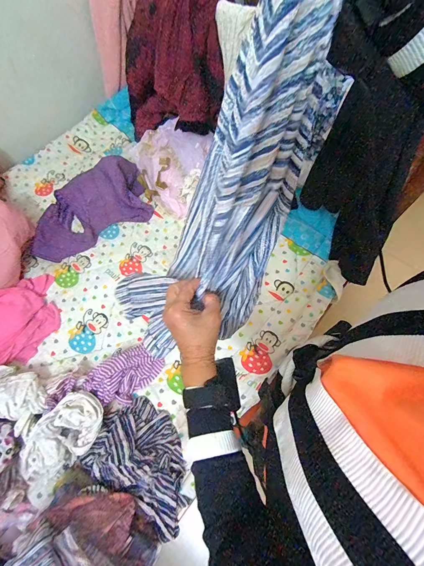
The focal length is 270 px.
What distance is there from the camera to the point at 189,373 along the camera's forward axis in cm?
33.6

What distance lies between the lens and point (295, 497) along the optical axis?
0.21m

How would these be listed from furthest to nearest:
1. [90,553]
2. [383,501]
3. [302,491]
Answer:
[90,553] > [302,491] > [383,501]

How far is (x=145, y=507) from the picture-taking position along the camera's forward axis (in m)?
0.66

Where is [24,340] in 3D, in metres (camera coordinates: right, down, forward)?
(-0.607, 0.186, 0.864)

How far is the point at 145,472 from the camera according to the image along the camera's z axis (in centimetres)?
68.8

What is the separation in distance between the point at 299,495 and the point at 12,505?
0.85 m

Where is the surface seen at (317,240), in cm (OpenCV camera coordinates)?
(39.5, -16.0, 100.0)

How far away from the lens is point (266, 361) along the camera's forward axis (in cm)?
83.5

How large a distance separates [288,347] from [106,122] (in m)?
1.22

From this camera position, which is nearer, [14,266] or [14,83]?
[14,266]

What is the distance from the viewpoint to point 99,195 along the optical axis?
1.04 m

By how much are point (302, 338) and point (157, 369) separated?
1.537 ft

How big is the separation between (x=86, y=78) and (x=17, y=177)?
0.51 metres

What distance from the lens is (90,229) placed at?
1.06m

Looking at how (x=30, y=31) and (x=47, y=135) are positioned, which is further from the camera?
(x=47, y=135)

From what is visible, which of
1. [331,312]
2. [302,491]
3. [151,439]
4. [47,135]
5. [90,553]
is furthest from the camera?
[47,135]

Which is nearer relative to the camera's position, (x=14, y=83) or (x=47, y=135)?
(x=14, y=83)

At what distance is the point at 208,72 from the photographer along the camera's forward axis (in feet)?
2.92

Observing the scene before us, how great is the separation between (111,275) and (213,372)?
0.76 m

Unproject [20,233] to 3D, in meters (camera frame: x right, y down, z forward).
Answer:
(-0.627, -0.162, 0.877)

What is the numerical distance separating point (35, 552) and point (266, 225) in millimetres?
723

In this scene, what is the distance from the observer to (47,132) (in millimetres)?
1170
